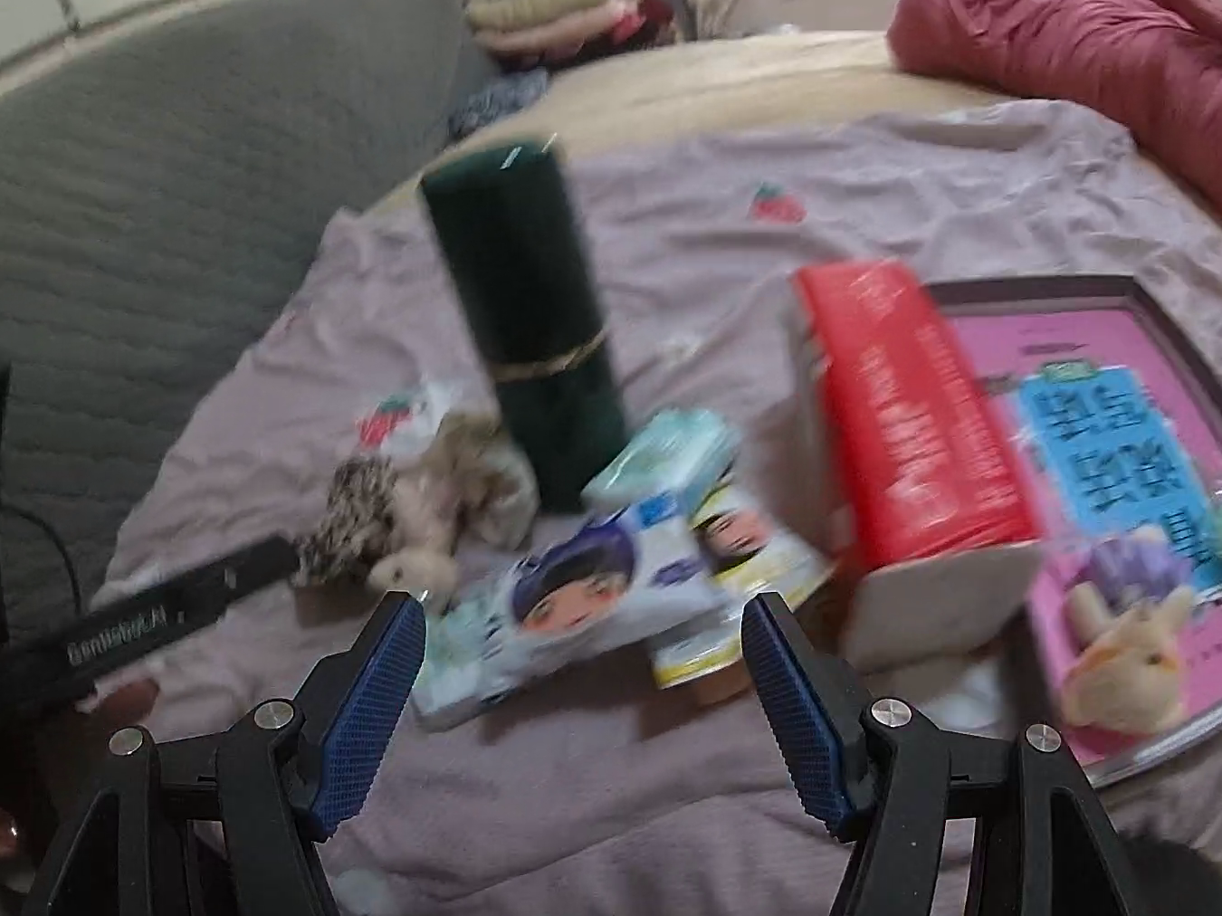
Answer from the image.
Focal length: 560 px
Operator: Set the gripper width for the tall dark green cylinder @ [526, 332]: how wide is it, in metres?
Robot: 0.06 m.
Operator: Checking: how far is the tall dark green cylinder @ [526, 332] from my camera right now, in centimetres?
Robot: 25 cm.
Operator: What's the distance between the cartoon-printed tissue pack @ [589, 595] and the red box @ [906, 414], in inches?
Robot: 5 in.
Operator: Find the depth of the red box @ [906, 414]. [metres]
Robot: 0.18 m.
